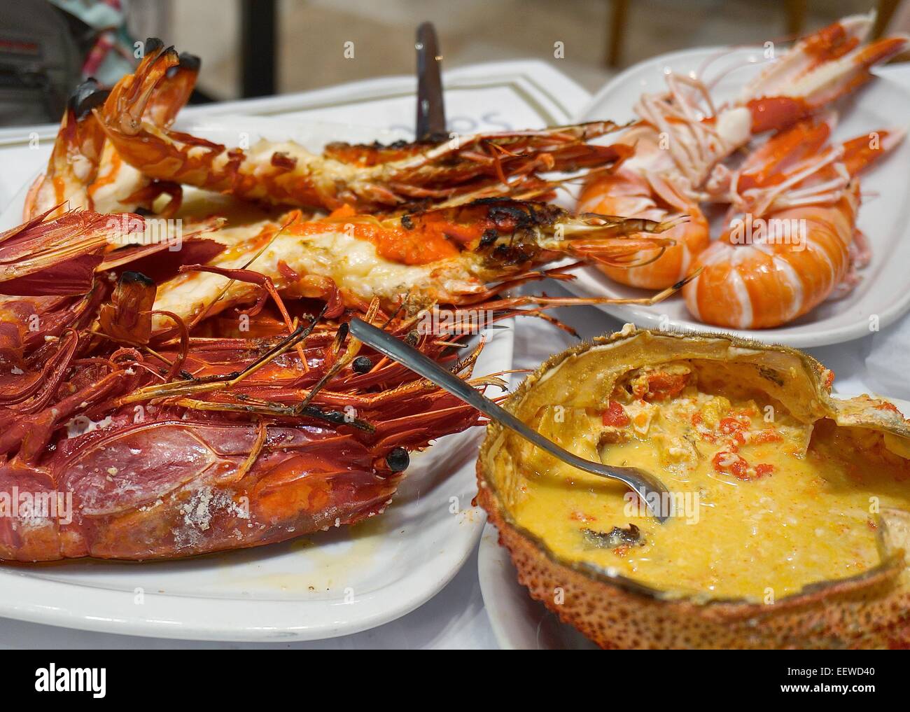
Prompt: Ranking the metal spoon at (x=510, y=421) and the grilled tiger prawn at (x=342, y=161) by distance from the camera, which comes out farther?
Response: the grilled tiger prawn

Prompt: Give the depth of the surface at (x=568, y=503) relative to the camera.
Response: 38.7 cm

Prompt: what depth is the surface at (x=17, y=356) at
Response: 42.3 cm

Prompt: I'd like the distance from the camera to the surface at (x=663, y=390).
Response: 41.1 cm

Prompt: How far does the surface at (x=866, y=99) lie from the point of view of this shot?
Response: 60.9 cm

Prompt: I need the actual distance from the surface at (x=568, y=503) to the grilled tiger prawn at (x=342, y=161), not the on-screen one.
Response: 21.1 cm

